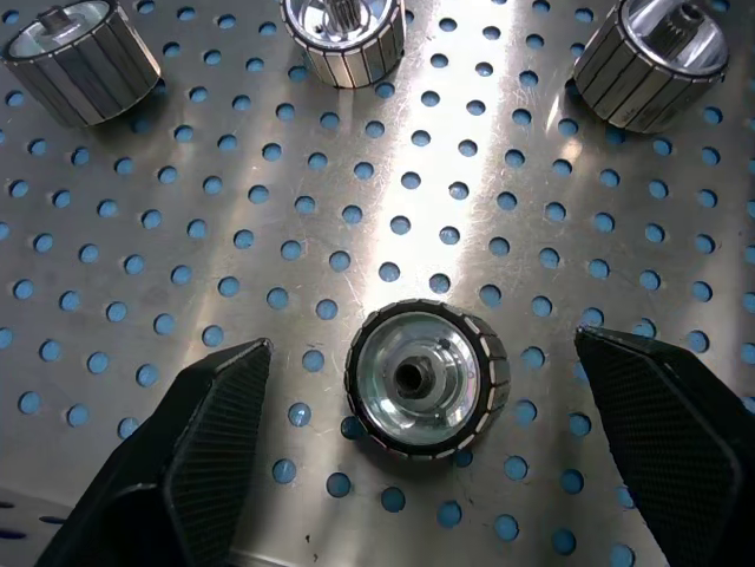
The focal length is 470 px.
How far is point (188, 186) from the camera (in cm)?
13.8
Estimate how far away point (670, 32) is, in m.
0.123
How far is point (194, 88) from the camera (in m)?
0.148
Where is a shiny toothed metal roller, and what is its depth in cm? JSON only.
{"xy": [349, 38], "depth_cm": 13.2}
